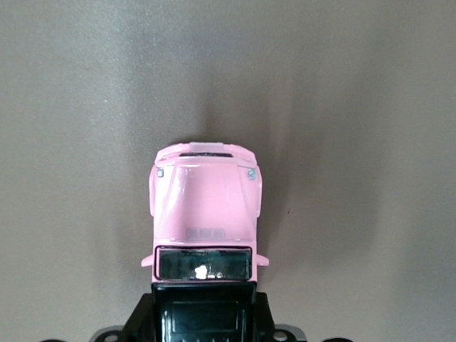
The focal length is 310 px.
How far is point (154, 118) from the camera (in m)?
0.153
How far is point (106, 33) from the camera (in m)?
0.140
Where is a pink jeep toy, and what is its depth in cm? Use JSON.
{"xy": [205, 184], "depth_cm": 13.1}
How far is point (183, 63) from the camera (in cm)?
14.6
